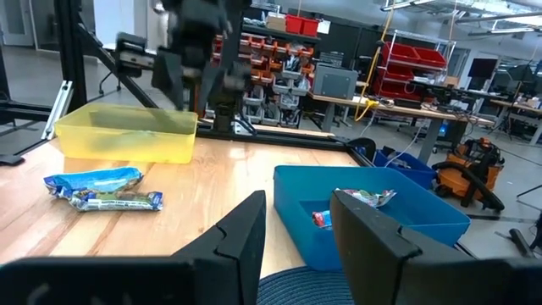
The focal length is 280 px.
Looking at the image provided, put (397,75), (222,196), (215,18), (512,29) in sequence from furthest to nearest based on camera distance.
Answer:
1. (512,29)
2. (397,75)
3. (222,196)
4. (215,18)

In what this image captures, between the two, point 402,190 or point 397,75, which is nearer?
point 402,190

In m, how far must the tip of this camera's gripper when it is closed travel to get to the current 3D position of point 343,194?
0.02

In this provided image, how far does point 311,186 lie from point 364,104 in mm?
2058

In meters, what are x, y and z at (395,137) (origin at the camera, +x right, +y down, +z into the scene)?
(1.629, -0.213, 3.665)

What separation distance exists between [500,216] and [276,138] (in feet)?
8.58

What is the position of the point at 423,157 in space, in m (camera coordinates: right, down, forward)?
(1.622, 0.039, 2.942)

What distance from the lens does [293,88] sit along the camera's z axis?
2296 millimetres

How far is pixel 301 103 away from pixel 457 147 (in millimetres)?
1618

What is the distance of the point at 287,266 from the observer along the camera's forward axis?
0.34 metres

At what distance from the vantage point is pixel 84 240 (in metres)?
0.34

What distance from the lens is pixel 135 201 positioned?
1.325ft

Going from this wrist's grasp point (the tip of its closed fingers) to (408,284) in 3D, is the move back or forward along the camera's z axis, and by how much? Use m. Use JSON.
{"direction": "back", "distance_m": 0.052}

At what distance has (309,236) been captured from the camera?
334 millimetres

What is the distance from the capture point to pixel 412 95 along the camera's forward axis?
3.13m

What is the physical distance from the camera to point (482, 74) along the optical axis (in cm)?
390.1

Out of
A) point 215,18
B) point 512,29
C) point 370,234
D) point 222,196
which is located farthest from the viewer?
point 512,29

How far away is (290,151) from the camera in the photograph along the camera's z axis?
75.2 cm

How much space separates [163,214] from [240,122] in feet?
1.43

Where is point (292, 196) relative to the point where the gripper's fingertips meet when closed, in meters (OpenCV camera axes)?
(0.016, 0.042, 0.273)

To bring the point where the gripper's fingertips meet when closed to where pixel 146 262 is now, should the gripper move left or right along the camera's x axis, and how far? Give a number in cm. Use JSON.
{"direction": "left", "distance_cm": 2.7}

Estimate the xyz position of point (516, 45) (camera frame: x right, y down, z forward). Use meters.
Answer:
(3.902, -1.742, 4.366)

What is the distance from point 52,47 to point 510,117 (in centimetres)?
791.6

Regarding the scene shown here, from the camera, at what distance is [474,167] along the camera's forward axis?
7.959ft

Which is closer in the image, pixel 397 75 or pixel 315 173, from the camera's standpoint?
pixel 315 173

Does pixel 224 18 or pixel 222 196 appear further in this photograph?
pixel 222 196

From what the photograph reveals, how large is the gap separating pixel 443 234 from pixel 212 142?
1.793ft
